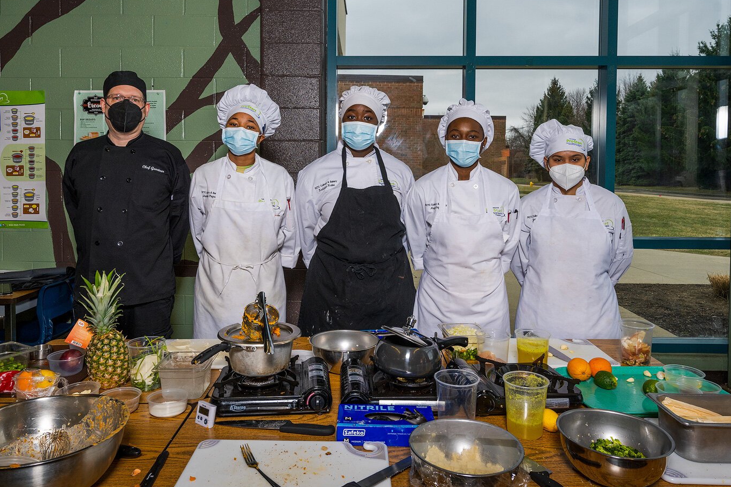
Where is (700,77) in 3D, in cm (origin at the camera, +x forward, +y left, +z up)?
(428, -273, 135)

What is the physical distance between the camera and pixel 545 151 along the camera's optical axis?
323 centimetres

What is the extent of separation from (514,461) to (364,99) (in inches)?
89.9

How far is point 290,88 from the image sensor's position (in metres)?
3.97

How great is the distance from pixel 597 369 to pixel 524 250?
1551mm

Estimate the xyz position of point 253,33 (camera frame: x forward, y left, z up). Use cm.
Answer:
(400, 88, 165)

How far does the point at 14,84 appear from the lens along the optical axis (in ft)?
13.2

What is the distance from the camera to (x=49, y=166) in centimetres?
406

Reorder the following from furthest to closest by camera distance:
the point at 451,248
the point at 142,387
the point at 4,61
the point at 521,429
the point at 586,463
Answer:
the point at 4,61
the point at 451,248
the point at 142,387
the point at 521,429
the point at 586,463

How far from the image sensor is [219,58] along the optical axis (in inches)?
158

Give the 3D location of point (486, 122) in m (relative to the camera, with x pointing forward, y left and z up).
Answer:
(3.11, -0.73, 0.73)

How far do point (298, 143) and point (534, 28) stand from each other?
2.17 meters

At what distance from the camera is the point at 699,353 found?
14.1ft

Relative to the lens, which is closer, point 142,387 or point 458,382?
point 458,382

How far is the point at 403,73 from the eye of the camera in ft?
14.1

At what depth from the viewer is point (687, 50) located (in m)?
4.26

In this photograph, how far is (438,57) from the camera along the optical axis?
4185 mm

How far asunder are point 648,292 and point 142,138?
4.09 metres

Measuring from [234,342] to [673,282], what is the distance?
4.14 metres

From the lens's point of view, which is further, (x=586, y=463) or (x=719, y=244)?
(x=719, y=244)

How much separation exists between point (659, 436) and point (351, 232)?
6.44 ft

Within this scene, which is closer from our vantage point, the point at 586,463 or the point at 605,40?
the point at 586,463

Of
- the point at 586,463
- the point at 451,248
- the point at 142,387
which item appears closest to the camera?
the point at 586,463
